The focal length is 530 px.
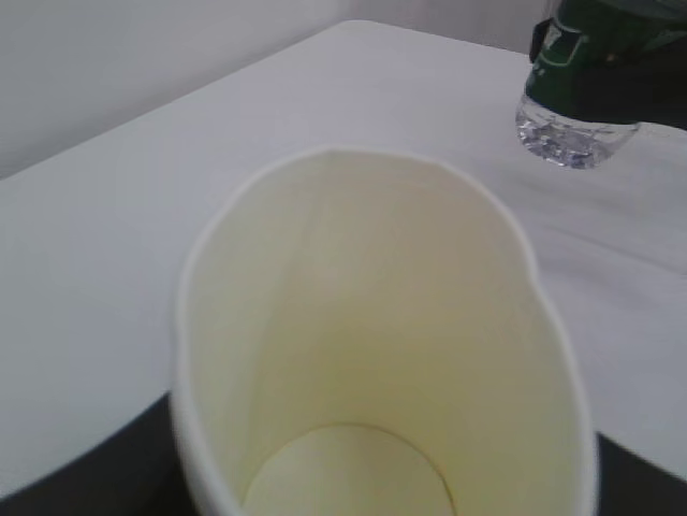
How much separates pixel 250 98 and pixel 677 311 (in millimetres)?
366

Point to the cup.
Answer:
(376, 356)

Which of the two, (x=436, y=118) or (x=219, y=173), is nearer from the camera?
(x=219, y=173)

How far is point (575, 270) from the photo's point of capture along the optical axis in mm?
311

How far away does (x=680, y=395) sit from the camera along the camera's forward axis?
24.4cm

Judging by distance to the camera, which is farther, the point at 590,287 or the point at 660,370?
the point at 590,287

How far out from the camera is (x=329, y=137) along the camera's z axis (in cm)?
43.0

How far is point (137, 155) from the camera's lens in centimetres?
38.9

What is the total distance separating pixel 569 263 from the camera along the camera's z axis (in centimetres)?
31.6

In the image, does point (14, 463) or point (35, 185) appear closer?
point (14, 463)

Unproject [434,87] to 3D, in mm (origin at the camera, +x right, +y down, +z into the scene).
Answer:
(90, -152, 526)

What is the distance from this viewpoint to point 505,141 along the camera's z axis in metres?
0.443

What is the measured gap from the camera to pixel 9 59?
12.99 inches

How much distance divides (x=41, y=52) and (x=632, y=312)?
391 millimetres

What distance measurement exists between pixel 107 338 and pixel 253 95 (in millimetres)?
294

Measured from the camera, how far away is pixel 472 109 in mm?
490

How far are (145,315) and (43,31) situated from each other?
0.207 metres

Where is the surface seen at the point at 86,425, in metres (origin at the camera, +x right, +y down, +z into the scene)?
(-0.105, 0.076, 0.218)
